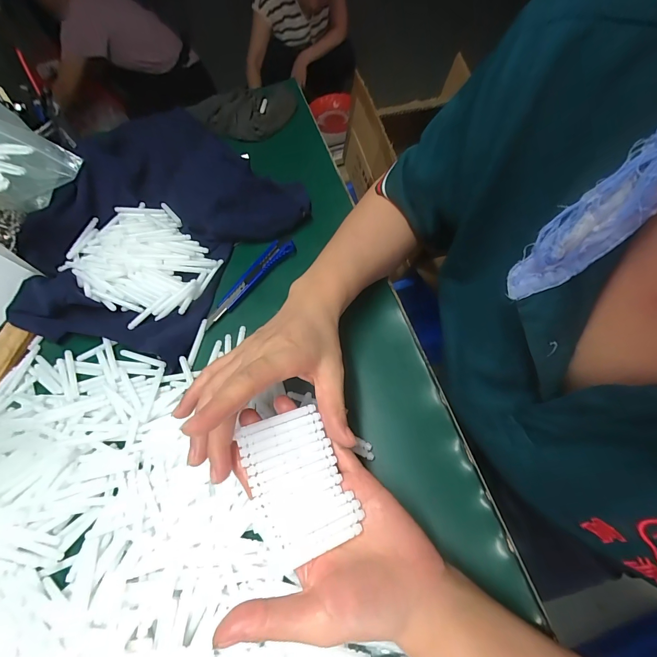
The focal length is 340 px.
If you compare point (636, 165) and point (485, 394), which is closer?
point (636, 165)

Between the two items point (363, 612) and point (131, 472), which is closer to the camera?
point (363, 612)

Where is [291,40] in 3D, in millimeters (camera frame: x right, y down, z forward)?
(-138, -1083, 1296)

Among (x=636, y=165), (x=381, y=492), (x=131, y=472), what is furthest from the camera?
(x=131, y=472)

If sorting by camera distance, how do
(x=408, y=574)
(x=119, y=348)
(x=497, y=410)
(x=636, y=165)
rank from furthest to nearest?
(x=119, y=348) → (x=497, y=410) → (x=408, y=574) → (x=636, y=165)

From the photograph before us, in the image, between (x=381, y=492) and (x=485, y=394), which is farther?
(x=485, y=394)

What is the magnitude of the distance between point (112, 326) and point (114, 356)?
0.105 ft

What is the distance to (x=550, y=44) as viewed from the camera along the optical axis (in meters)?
0.174

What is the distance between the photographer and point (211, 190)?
15.96 inches

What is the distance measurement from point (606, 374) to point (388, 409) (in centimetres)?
16.6

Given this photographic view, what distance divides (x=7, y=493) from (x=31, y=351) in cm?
14.8

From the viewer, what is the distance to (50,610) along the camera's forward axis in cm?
25.0

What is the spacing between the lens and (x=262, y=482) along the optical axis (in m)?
0.219

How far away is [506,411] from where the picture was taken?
253 mm

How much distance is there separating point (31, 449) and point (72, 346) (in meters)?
0.106

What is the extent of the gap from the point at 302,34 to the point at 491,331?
5.097ft

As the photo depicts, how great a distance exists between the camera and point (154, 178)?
436 millimetres

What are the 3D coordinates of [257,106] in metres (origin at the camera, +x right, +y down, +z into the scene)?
(-0.107, -0.337, 0.522)

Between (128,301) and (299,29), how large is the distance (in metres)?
1.410

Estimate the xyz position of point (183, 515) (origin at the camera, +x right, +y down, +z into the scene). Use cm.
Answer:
(-11.3, 14.5, 26.8)

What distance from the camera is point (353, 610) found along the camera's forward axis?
176mm

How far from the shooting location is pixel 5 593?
0.258 metres

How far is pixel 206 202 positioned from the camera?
402 millimetres
